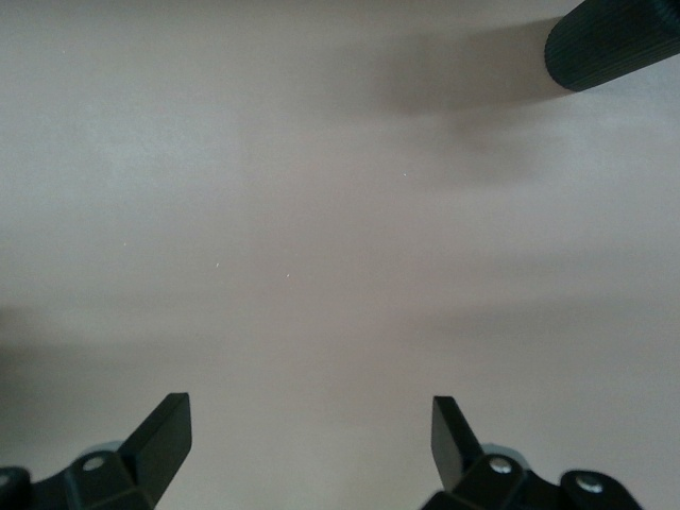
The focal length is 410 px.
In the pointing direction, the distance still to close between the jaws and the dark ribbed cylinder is twenty-five centimetres.
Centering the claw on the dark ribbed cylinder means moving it twenty-six centimetres right and twenty-four centimetres up.
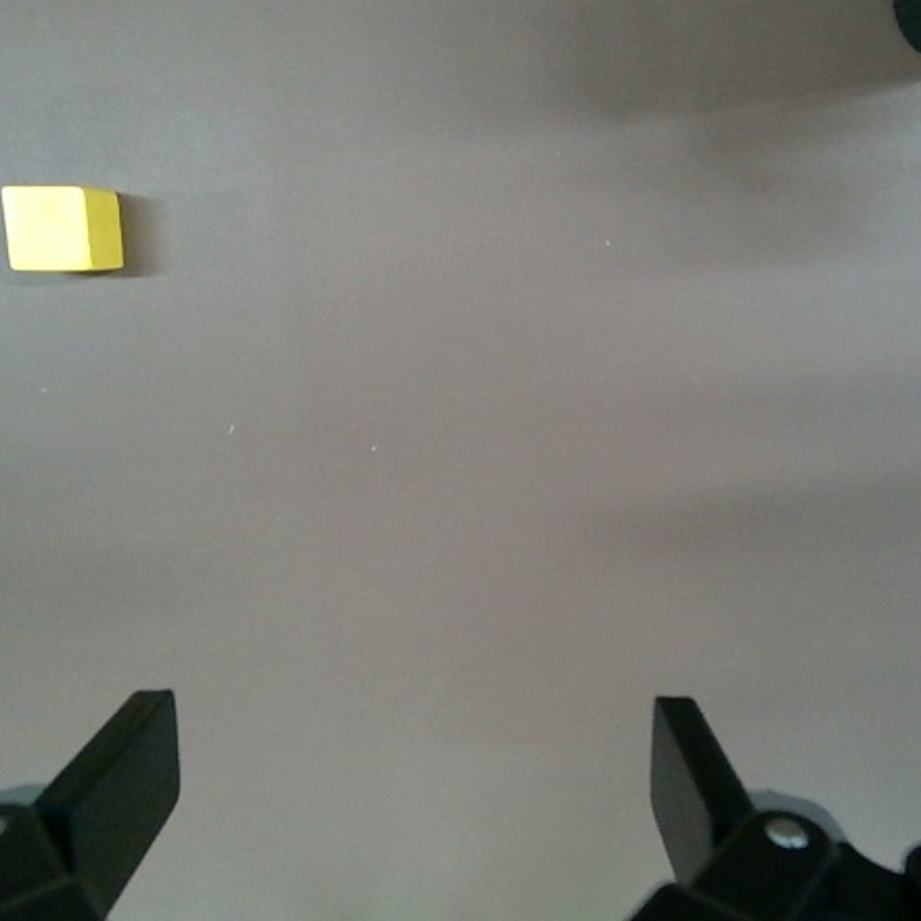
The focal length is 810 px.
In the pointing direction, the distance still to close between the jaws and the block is thirty-four centimetres.
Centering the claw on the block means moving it twenty-three centimetres left and fourteen centimetres up.
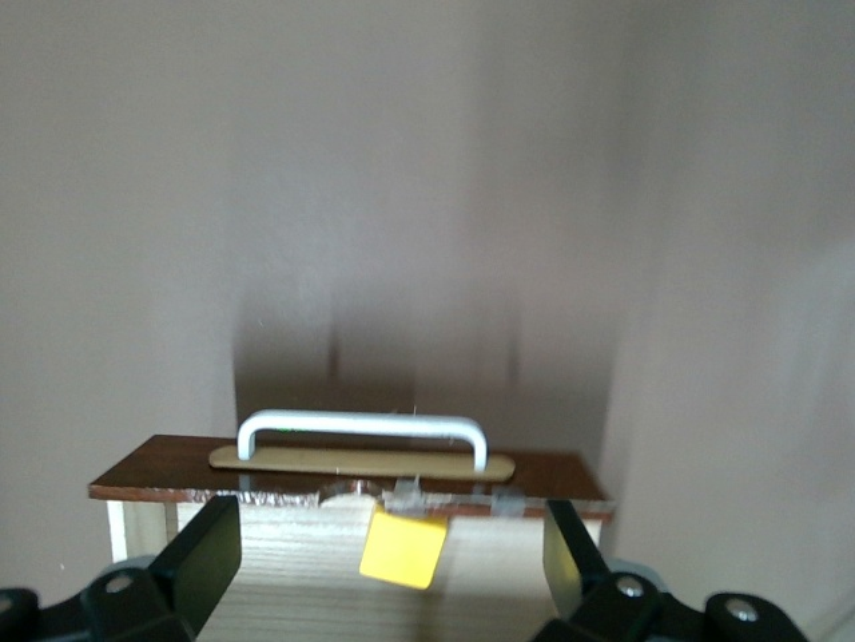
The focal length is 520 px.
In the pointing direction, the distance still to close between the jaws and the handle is nineteen centimetres.
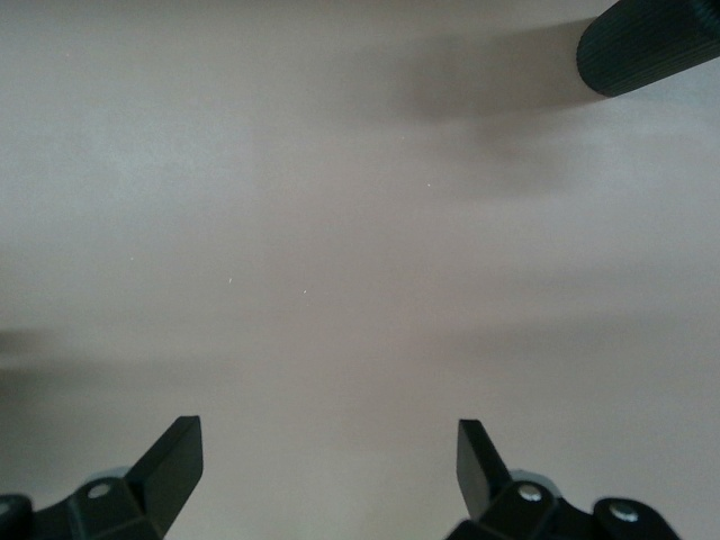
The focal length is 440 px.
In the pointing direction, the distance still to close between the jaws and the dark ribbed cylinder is twenty-five centimetres.
